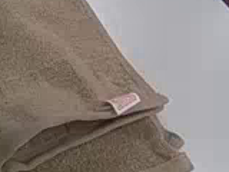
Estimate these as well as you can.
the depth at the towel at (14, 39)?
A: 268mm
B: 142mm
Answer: A: 268mm
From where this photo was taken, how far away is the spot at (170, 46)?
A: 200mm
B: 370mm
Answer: B: 370mm
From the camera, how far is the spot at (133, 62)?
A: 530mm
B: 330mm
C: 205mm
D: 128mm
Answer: B: 330mm
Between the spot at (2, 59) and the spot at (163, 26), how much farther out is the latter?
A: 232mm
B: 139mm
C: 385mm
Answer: B: 139mm
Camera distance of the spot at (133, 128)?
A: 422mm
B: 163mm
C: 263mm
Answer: C: 263mm
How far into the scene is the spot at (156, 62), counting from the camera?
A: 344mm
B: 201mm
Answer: A: 344mm
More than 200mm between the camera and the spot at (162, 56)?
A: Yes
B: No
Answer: A: Yes
